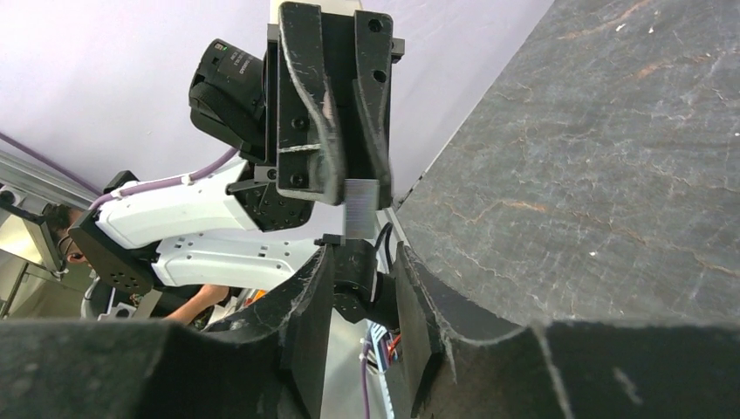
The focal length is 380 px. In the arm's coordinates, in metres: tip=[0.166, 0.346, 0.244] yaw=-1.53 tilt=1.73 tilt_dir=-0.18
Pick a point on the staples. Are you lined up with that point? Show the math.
Staples: pixel (360, 205)
Where the gripper would land if lowered vertically: below the image
Offset right in the image ≈ 0.013 m
Offset up in the image ≈ 0.007 m
Image right, in the arm's axes = (cos(yaw), sin(yaw)) = (cos(-1.53), sin(-1.53)) = (0.041, -0.999)
Image up, in the arm's axes = (-sin(yaw), cos(yaw)) = (0.999, 0.041)
Move = offset right · image right + offset up · image up = 0.013 · (0.041, -0.999) + 0.007 · (0.999, 0.041) = (0.008, -0.013) m
New position = tip + move = (0.166, 0.346) + (0.008, -0.013) = (0.174, 0.333) m
Distance to move = √(0.008² + (-0.013)²) = 0.015 m
Lined up (within 0.02 m)? 0.015 < 0.02, so yes
